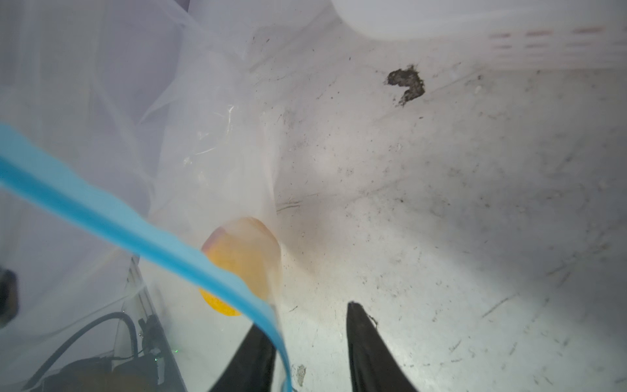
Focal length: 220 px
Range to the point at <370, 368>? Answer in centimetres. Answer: Depth: 6.1 cm.
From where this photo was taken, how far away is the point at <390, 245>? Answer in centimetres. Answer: About 15.8 cm from the camera.
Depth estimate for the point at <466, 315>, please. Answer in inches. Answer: About 5.0 in.
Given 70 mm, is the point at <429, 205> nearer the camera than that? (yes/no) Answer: no
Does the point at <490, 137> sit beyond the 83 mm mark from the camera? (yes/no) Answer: yes
